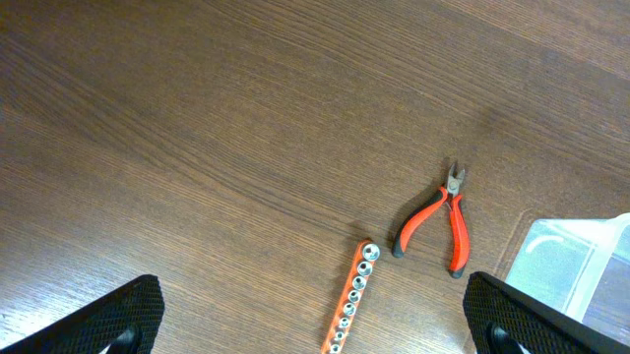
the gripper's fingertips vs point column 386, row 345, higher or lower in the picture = higher
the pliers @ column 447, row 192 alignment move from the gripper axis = right 13.0 cm, down 8.0 cm
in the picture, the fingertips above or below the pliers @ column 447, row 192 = below
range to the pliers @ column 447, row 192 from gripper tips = 25.7 cm
